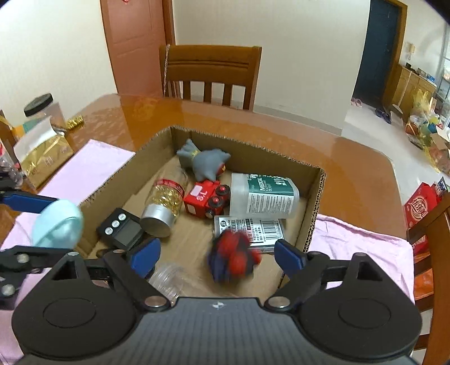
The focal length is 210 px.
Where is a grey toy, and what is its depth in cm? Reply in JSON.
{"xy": [207, 164], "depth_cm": 30.1}
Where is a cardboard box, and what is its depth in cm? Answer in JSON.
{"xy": [186, 247], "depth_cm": 25.3}
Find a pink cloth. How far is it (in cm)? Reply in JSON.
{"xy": [335, 237], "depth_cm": 26.7}
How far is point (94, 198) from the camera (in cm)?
23.5
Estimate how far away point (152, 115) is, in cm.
50.4
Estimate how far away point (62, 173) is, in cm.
37.1
